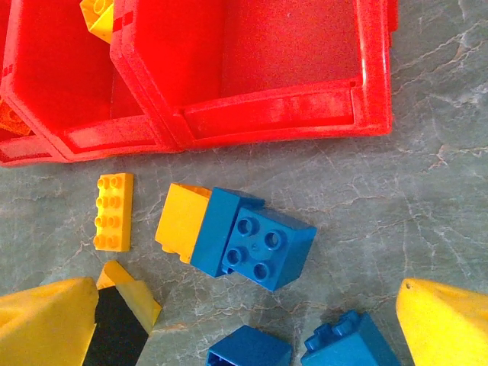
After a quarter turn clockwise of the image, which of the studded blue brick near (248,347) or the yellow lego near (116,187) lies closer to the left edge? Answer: the studded blue brick
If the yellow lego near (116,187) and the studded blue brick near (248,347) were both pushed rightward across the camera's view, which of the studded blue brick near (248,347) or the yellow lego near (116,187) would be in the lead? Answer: the studded blue brick
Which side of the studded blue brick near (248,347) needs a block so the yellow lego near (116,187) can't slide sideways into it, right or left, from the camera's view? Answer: left
